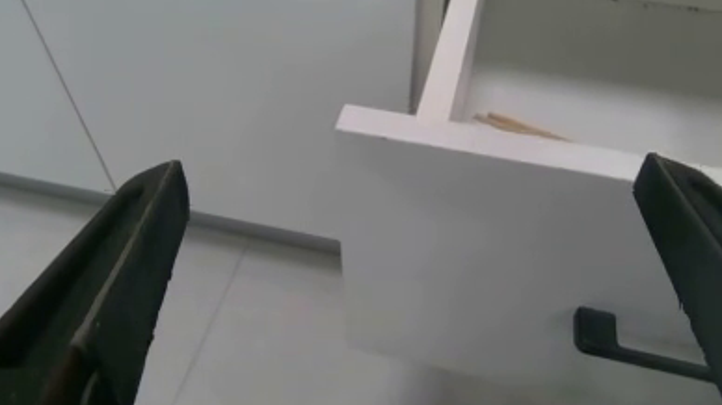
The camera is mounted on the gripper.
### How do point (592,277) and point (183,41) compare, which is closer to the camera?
Point (592,277)

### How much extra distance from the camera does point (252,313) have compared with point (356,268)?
486 mm

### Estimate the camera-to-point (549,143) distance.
278 mm

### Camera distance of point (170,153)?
741 mm

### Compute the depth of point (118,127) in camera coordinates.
725 mm

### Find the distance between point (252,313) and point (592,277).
603 mm

